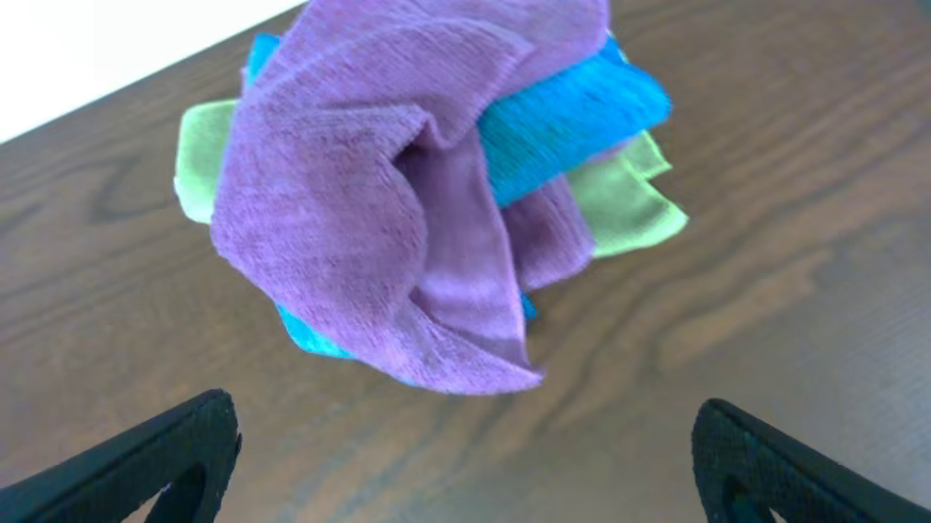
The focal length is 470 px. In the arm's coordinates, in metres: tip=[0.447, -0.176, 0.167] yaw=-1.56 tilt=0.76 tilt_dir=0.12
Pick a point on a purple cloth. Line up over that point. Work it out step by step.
Purple cloth: at (357, 225)
Where the gripper would land: (495, 423)
Error right in the image ≈ -0.049 m
Error up in the image ≈ 0.075 m
Image right, in the arm's axes = (cos(yaw), sin(yaw)) = (cos(-1.56), sin(-1.56)) = (0.011, -1.000)
Image up, in the arm's axes = (-sin(yaw), cos(yaw)) = (1.000, 0.011)
Move = error right * image right + error up * image up = -0.049 * (0.011, -1.000) + 0.075 * (1.000, 0.011) = (0.074, 0.050) m
Target = tip + move = (0.447, -0.176) + (0.074, 0.050) = (0.521, -0.126) m
Length of the move = sqrt(0.074^2 + 0.050^2) = 0.089 m
Lined up before moving (within 0.02 m)? 0.089 >= 0.02, so no
